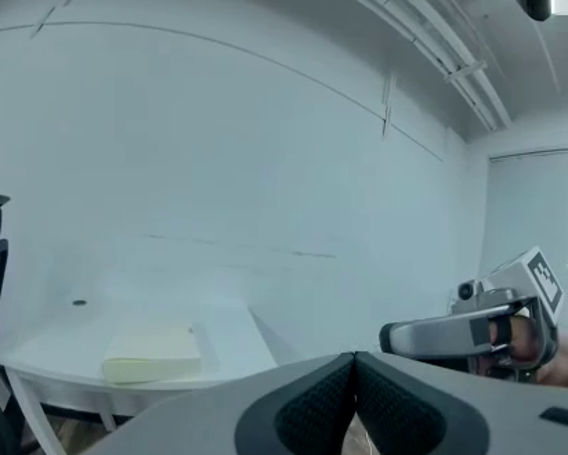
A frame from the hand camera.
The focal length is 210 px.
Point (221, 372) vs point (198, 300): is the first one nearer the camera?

Yes.

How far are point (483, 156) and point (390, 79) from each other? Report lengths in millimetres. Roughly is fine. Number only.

1338

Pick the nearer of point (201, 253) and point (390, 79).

point (201, 253)

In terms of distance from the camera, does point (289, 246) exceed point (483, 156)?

No.

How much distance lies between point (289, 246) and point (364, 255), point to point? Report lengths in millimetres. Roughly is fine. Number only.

534

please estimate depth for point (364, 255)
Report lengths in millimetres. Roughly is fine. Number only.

1330

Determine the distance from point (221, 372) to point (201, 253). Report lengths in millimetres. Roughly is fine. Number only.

635

